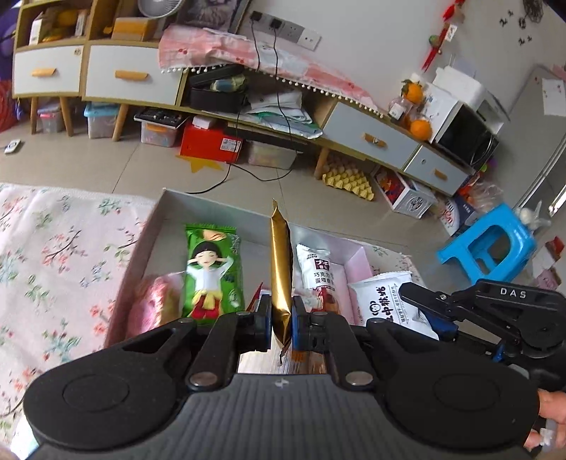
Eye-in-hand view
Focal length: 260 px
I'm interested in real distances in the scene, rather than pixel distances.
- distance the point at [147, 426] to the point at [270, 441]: 2.6 cm.
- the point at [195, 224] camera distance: 25.5 cm.
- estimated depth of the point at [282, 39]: 85.2 cm.
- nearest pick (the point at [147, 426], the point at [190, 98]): The point at [147, 426].
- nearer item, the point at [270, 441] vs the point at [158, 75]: The point at [270, 441].
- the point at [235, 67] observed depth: 69.2 cm.
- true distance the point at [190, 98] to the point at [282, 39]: 47.5 cm.
